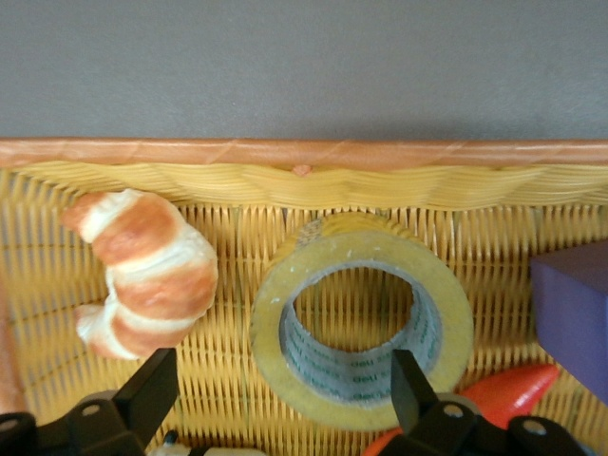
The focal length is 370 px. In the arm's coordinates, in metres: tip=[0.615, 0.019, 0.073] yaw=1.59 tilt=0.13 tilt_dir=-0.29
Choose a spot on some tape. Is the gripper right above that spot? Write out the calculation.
Tape: at (275, 351)
Where the gripper would land: (291, 327)
Error right in the image ≈ -0.007 m
Error up in the image ≈ -0.006 m
Image right, in the arm's axes = (cos(yaw), sin(yaw)) = (cos(1.59), sin(1.59)) = (-0.019, 1.000)
Image up, in the arm's axes = (-sin(yaw), cos(yaw)) = (-1.000, -0.019)
Move = error right × image right + error up × image up = -0.007 × (-0.019, 1.000) + (-0.006) × (-1.000, -0.019) = (0.006, -0.007) m
Goal = tip + move = (0.615, 0.019) + (0.006, -0.007) = (0.621, 0.012) m
Distance to move = √(0.006² + (-0.007)²) = 0.009 m
Lined up (within 0.02 m)? 0.009 < 0.02, so yes
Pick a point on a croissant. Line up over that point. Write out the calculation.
Croissant: at (143, 270)
Where the gripper would land: (291, 327)
Error right in the image ≈ -0.070 m
Error up in the image ≈ 0.040 m
Image right, in the arm's axes = (cos(yaw), sin(yaw)) = (cos(1.59), sin(1.59)) = (-0.019, 1.000)
Image up, in the arm's axes = (-sin(yaw), cos(yaw)) = (-1.000, -0.019)
Move = error right × image right + error up × image up = -0.070 × (-0.019, 1.000) + 0.040 × (-1.000, -0.019) = (-0.039, -0.071) m
Goal = tip + move = (0.615, 0.019) + (-0.039, -0.071) = (0.576, -0.052) m
Distance to move = √((-0.039)² + (-0.071)²) = 0.081 m
Already lined up (within 0.02 m)? 0.081 ≥ 0.02, so no
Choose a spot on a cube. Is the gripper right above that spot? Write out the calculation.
Cube: at (575, 313)
Where the gripper would land: (291, 327)
Error right in the image ≈ 0.145 m
Error up in the image ≈ 0.013 m
Image right, in the arm's axes = (cos(yaw), sin(yaw)) = (cos(1.59), sin(1.59)) = (-0.019, 1.000)
Image up, in the arm's axes = (-sin(yaw), cos(yaw)) = (-1.000, -0.019)
Move = error right × image right + error up × image up = 0.145 × (-0.019, 1.000) + 0.013 × (-1.000, -0.019) = (-0.016, 0.145) m
Goal = tip + move = (0.615, 0.019) + (-0.016, 0.145) = (0.599, 0.164) m
Distance to move = √((-0.016)² + 0.145²) = 0.146 m
Lined up (within 0.02 m)? 0.146 ≥ 0.02, so no
